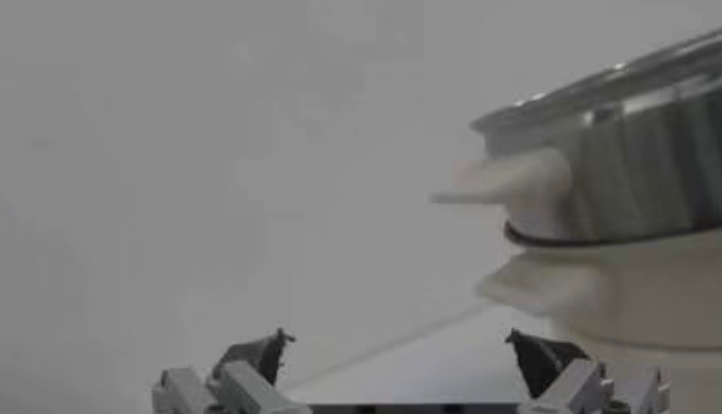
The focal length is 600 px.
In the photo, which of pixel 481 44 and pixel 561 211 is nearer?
pixel 561 211

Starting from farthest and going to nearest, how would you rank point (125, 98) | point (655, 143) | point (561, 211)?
1. point (125, 98)
2. point (561, 211)
3. point (655, 143)

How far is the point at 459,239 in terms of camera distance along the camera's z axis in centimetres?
71.1

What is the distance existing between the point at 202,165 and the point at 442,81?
287 millimetres

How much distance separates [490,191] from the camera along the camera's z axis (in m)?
0.279

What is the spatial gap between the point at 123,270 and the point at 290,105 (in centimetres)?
26.3

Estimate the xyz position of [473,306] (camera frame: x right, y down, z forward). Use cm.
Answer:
(13.5, 11.9, 72.2)

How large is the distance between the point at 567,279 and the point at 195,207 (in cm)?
48.0

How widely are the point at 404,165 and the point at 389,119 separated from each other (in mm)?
55

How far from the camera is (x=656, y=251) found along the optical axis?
0.825 feet

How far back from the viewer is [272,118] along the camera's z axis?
674 millimetres

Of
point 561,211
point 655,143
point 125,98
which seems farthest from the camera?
point 125,98

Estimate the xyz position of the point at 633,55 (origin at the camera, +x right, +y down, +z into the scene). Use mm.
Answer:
(321, -178, 704)

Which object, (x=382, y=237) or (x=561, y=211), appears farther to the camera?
(x=382, y=237)

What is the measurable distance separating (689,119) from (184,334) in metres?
0.597

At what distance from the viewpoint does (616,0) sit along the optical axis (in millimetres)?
694

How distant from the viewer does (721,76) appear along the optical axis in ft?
0.716

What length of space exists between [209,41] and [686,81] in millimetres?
536

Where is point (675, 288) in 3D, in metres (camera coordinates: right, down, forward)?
(0.134, 0.035, 0.255)

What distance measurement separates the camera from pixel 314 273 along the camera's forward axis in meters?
0.699

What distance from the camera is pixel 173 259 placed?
682mm

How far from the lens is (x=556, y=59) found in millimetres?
696
